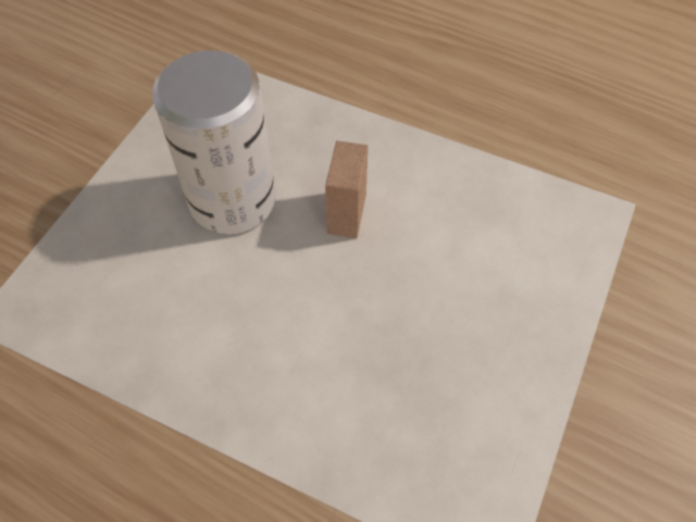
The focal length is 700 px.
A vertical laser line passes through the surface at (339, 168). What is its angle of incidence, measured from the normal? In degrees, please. 0°
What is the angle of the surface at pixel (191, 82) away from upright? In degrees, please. 90°
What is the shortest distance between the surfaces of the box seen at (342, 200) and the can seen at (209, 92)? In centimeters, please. 4.3 centimetres
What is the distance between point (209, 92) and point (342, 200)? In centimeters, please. 11.4 centimetres
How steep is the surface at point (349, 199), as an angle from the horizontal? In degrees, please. 90°
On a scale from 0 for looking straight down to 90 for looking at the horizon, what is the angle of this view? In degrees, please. 31°
